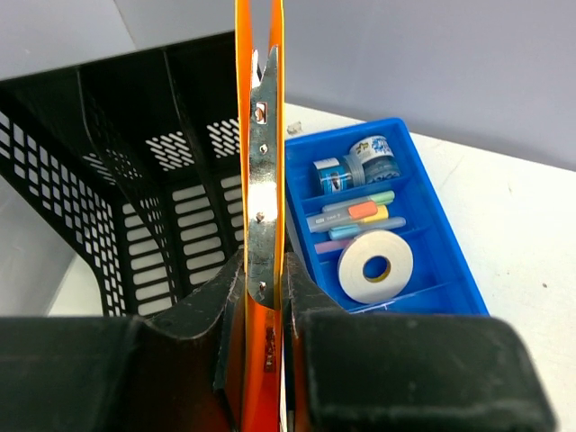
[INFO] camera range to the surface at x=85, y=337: 0.033 meters.
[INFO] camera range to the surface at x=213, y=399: 0.070 meters.
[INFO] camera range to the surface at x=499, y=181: 0.593 meters.
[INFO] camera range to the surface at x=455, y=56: 0.477 meters.
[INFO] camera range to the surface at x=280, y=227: 0.122 meters.
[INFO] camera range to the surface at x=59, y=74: 0.328 meters.
